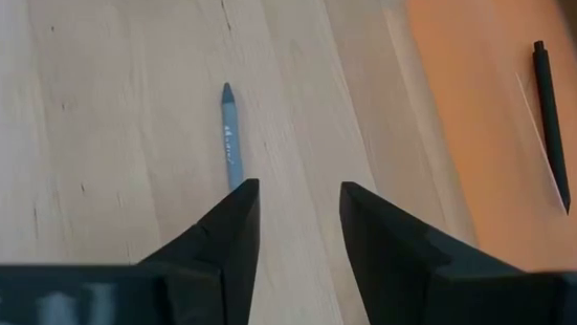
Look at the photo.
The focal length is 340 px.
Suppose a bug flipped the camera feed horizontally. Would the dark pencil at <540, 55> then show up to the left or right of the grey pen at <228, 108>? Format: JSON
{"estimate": "left"}
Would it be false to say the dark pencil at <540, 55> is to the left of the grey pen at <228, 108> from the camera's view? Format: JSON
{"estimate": "yes"}
